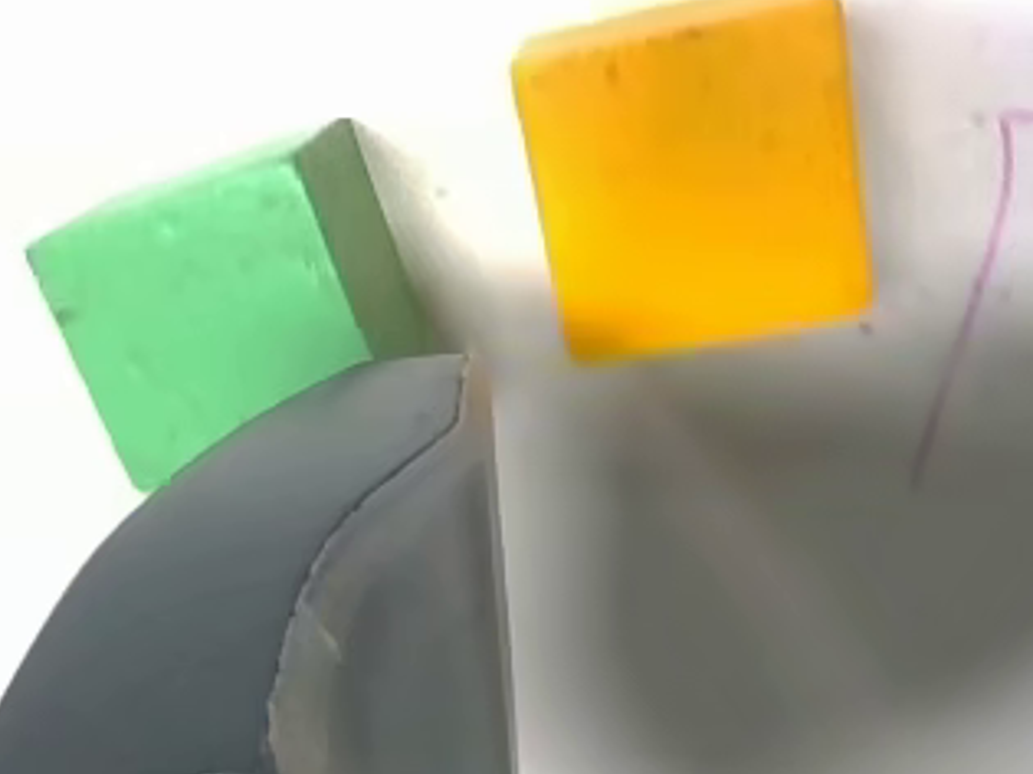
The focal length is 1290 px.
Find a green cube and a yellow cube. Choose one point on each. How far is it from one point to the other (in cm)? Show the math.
Green cube: at (214, 286), depth ≈ 17.0 cm
Yellow cube: at (696, 168), depth ≈ 15.9 cm
Offset in the image plane ≈ 6.3 cm
Depth offset = 17.0 - 15.9 = 1.1 cm
Straight-line distance = √(offset in the image plane² + depth offset²) = √(6.3² + 1.1²) = 6.4 cm
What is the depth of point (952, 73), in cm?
19.0
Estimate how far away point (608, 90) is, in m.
0.16
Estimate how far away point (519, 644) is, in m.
0.24
